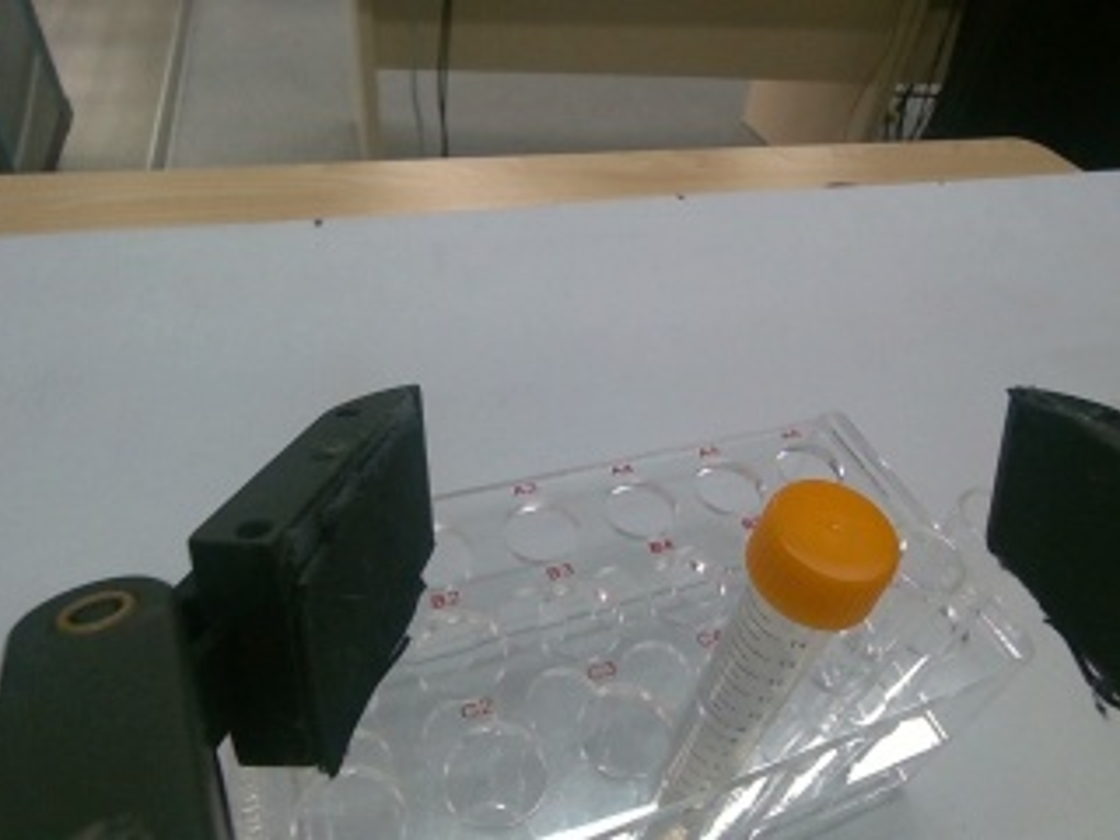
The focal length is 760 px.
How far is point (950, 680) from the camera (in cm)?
15.7
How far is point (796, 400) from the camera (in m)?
0.326
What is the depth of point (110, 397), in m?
0.271
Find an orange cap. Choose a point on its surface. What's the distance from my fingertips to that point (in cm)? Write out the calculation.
Where the fingertips would meet: pixel (697, 470), depth ≈ 11.4 cm
Orange cap: pixel (820, 547), depth ≈ 11.0 cm
Ahead = object depth - fingertip depth = 11.0 - 11.4 = -0.4 cm
Right of the fingertips ≈ 1.8 cm
Down from the fingertips ≈ 1.1 cm
Total distance = √(ahead² + right² + down²) = √((-0.4)² + 1.8² + 1.1²) = 2.1 cm
